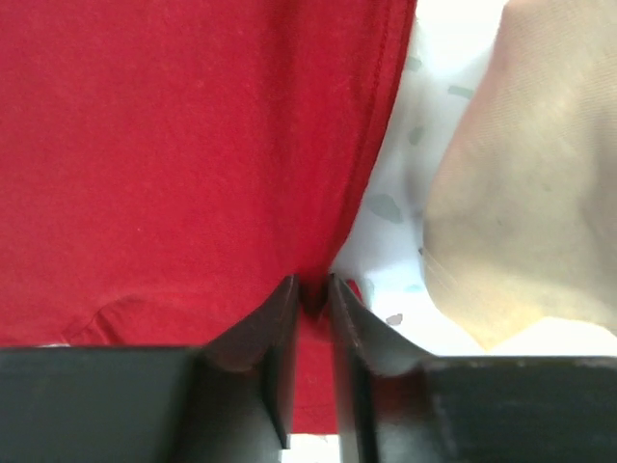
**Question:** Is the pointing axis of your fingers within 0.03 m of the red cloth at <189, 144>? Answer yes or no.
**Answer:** No.

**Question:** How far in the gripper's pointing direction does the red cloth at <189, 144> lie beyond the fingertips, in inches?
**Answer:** About 2.8 in.

